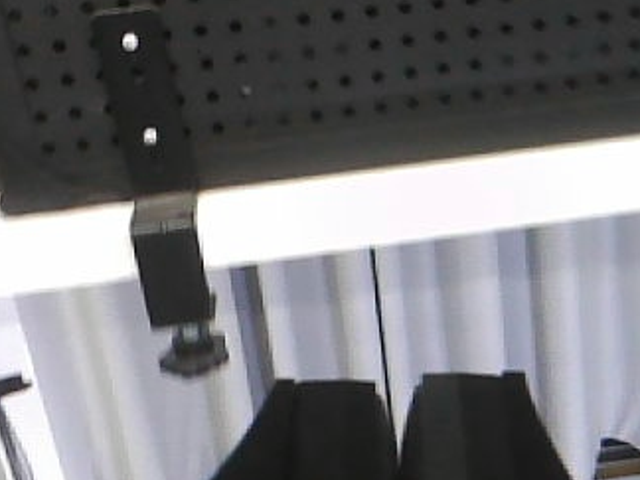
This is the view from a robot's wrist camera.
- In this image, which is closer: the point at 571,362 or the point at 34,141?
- It's the point at 34,141.
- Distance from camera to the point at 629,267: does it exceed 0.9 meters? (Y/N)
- Y.
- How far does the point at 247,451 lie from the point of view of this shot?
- Roughly 0.10 meters from the viewpoint.
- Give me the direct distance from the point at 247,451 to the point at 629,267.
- ~1.32 meters
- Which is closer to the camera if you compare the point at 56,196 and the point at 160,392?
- The point at 56,196, it seems.
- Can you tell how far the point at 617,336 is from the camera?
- It's about 1.40 meters away.
